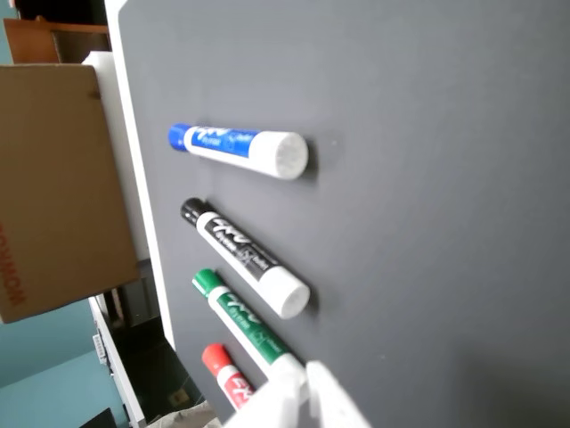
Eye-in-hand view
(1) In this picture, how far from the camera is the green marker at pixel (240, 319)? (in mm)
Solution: 188 mm or so.
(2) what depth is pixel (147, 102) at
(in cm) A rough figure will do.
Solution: Pixel (147, 102) sits about 28 cm away.
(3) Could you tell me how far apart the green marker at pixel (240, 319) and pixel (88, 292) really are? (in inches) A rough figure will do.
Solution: I'd say 22 in.
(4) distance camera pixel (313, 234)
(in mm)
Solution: Around 132 mm.
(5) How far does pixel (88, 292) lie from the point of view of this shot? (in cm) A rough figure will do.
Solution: Looks like 60 cm.
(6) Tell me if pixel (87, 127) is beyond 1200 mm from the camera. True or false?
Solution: False
